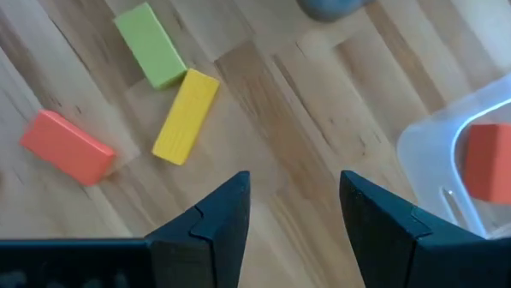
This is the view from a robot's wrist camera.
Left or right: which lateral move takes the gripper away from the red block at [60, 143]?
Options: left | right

right

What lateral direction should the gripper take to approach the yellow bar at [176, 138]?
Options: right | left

left

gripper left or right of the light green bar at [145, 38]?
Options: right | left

right

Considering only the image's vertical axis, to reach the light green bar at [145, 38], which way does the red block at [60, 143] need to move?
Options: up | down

up

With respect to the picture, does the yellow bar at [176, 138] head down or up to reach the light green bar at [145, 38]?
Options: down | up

up

